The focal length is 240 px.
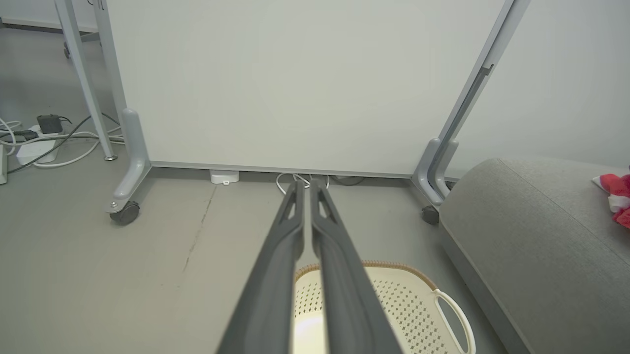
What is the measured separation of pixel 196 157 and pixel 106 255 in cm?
34.0

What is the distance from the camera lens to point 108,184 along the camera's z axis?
0.728 m

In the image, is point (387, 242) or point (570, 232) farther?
point (387, 242)

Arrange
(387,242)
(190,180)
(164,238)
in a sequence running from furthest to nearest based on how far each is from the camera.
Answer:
(190,180), (387,242), (164,238)

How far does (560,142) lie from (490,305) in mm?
846

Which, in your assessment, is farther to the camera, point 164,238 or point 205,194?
point 205,194

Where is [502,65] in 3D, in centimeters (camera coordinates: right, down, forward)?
(57.4, -32.3, 71.5)

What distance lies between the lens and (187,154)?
0.740 meters

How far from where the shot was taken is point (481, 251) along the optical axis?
53.3cm

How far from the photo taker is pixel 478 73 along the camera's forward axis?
72.8 cm

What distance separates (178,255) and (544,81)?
121.6 cm

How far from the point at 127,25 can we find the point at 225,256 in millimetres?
596

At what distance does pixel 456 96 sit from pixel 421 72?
16.1 centimetres

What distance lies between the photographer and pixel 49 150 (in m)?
0.763

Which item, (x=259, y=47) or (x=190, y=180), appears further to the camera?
(x=190, y=180)

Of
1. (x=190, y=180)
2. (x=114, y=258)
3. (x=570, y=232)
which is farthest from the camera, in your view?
(x=190, y=180)

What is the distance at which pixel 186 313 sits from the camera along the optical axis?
0.480 meters

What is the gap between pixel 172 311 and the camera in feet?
1.565

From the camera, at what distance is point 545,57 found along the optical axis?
2.331 feet

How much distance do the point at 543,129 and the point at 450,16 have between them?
623mm

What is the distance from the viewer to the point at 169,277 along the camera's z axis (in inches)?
20.99

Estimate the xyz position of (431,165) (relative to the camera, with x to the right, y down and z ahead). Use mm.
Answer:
(456, -16, 935)

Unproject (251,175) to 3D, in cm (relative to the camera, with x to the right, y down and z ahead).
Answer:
(-23.3, 1.9, 88.1)
